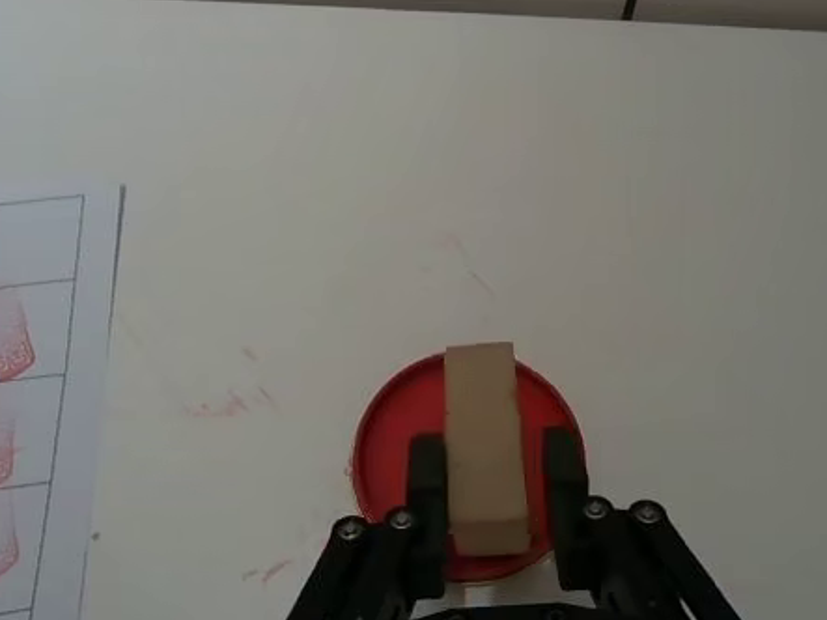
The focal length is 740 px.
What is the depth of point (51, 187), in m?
0.259
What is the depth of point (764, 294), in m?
0.264
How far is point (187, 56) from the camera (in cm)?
29.1
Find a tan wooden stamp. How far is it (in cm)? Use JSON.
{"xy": [486, 450], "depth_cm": 17.2}
